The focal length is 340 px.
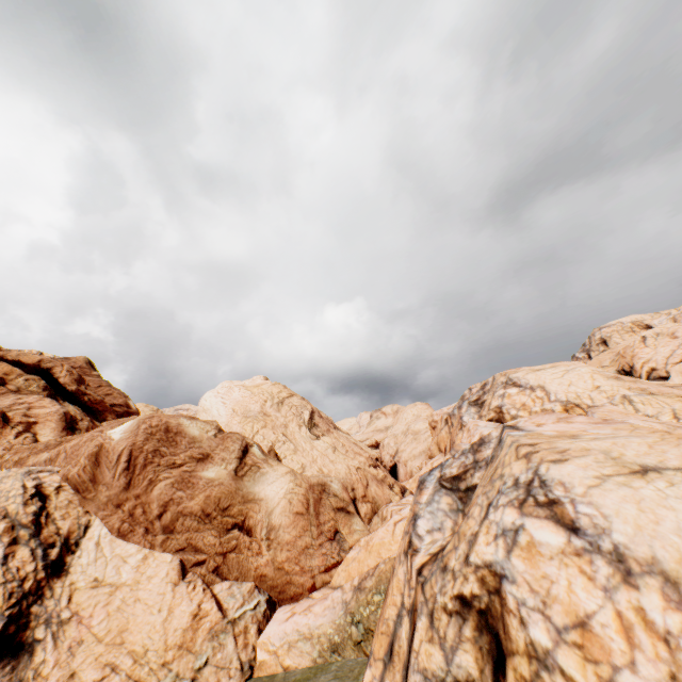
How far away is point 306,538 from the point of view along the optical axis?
20750 mm

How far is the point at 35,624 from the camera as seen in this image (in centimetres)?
1452

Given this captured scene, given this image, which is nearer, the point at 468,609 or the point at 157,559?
the point at 468,609

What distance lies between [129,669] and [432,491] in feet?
48.3

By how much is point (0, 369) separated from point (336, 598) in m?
36.7

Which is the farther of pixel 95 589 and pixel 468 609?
pixel 95 589

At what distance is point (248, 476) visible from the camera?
2239cm

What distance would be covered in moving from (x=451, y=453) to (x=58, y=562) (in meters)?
19.6

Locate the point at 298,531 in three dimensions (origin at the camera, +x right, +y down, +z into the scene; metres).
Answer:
(-2.57, 11.59, 20.78)

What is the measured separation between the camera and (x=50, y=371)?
116 feet

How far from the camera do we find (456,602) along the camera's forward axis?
22.2 feet

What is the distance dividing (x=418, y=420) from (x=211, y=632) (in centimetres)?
5630

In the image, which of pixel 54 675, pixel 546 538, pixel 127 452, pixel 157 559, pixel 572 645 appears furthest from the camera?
pixel 127 452

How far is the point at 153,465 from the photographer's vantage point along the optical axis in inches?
816

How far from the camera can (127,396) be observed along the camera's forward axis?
4491 centimetres

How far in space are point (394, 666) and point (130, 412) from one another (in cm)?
4508

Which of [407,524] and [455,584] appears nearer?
[455,584]

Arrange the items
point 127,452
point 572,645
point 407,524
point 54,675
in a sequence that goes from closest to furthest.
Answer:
point 572,645 < point 407,524 < point 54,675 < point 127,452

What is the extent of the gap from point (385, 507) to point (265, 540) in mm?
9445

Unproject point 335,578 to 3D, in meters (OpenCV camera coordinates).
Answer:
(-0.36, 14.36, 20.66)

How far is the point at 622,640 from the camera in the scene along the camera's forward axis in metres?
4.58

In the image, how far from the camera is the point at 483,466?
1015 cm

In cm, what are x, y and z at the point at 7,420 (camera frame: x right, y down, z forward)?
(-2716, 648, 2781)
